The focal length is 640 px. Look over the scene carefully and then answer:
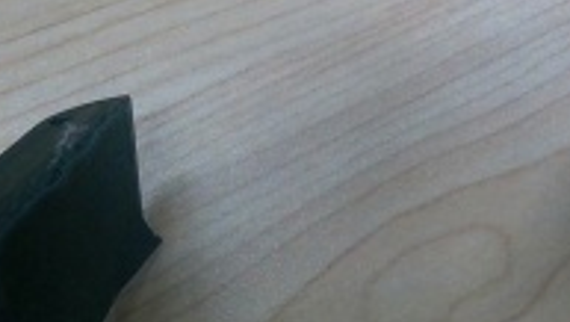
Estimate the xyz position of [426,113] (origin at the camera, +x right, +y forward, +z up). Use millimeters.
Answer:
(24, 107, 8)

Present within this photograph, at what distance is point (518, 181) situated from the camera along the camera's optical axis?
101 mm

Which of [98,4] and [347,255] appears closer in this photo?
[347,255]

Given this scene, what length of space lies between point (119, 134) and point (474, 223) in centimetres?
5.5

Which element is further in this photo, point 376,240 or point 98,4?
point 98,4

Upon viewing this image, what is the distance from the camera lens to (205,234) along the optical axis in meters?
0.102

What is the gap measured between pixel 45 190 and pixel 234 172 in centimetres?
3.9

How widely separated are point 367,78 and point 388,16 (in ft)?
0.045

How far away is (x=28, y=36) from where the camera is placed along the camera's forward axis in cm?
11.8

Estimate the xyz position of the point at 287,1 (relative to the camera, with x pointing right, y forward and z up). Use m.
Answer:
(0.001, 0.117, 0.030)

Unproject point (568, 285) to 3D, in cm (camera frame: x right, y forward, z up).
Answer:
(4.3, 9.4, -1.9)

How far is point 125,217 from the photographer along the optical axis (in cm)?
8.7

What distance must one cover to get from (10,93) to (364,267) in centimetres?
6.8

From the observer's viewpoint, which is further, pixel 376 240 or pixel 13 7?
pixel 13 7

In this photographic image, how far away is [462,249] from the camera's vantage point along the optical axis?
0.098 metres

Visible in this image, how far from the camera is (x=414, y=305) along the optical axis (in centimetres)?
9.5

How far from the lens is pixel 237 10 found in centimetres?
11.7

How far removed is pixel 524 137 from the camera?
0.104 metres

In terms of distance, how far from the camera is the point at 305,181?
0.104 m
